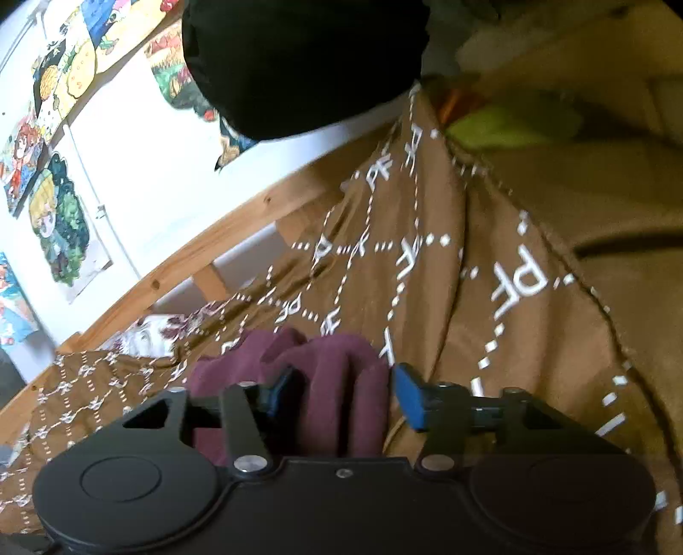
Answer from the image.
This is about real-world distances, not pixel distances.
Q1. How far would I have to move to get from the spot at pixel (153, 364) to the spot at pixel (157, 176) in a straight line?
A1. Best guess: 371 millimeters.

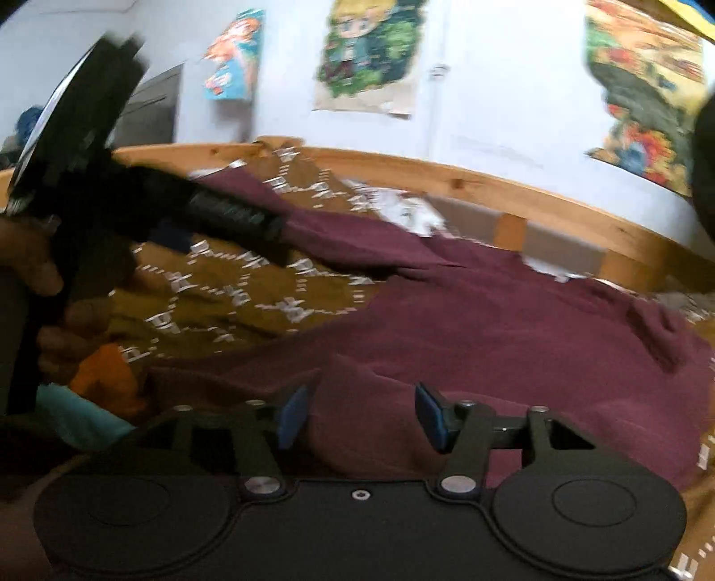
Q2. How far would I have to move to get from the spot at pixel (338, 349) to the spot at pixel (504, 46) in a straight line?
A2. Best guess: 625 millimeters.

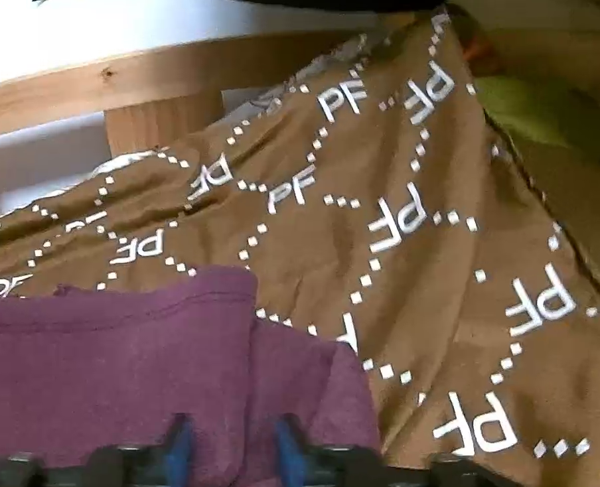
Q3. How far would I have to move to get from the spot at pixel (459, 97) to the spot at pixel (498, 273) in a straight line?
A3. Best guess: 94 millimeters.

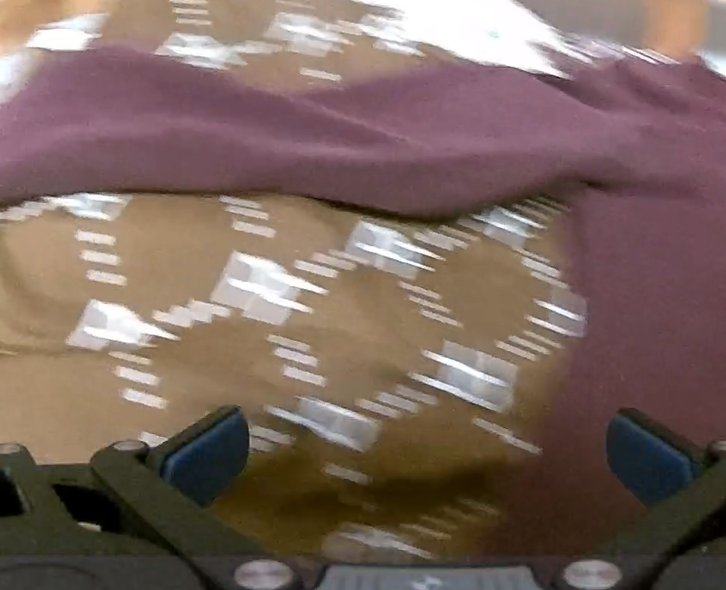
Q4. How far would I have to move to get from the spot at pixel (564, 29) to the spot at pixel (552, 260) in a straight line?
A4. Best guess: 258 millimeters.

